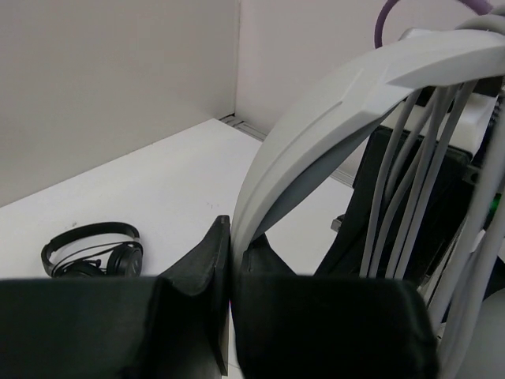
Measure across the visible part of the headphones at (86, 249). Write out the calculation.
Real size ≈ 16.2 cm
Edge pixels: (42, 250), (142, 249)
Apparent size = √((142 − 42)² + (250 − 249)²) = 100 px
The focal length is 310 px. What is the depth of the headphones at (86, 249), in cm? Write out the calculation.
Distance = focal length × real size ÷ apparent size = 310 × 16.2 ÷ 100 = 50.2 cm
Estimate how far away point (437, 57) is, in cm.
8.4
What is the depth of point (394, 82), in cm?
8.5
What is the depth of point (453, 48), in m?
0.084
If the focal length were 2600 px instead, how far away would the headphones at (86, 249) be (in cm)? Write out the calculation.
Distance = focal length × real size ÷ apparent size = 2600 × 16.2 ÷ 100 = 421.2 cm
